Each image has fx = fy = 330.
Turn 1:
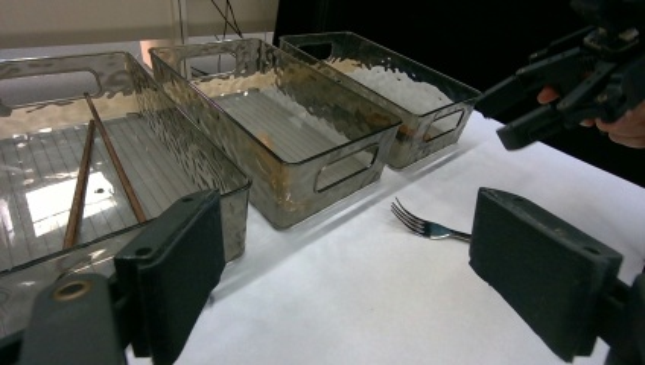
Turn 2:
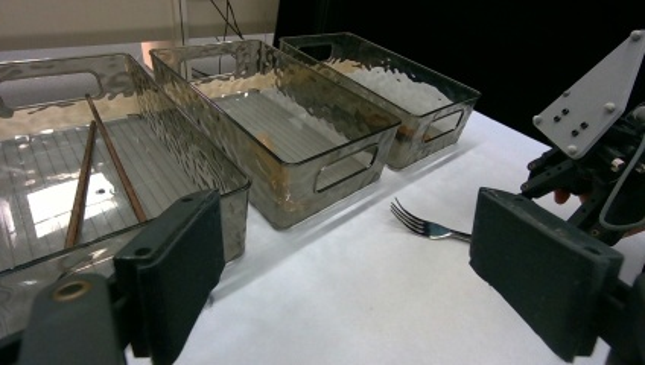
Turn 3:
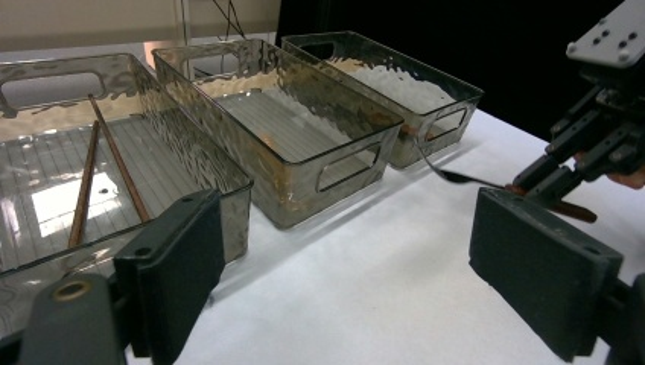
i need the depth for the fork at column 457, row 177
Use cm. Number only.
40.8

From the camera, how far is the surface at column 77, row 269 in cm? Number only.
17.0

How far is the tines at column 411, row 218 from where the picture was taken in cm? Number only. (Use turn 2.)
33.9

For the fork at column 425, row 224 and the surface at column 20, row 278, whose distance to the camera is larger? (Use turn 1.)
fork at column 425, row 224

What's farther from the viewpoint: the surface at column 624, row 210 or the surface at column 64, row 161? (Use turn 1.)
surface at column 624, row 210

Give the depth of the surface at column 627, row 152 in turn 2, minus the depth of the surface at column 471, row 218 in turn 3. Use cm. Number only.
-11.5

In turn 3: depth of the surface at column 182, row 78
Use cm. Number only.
33.7

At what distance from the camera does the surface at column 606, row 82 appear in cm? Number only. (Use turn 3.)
25.3

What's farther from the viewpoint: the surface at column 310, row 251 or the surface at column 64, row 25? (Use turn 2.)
surface at column 64, row 25

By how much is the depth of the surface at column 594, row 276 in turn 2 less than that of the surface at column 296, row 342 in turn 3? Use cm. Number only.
16.3

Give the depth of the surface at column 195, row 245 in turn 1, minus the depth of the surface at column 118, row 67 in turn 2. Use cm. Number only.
-28.2

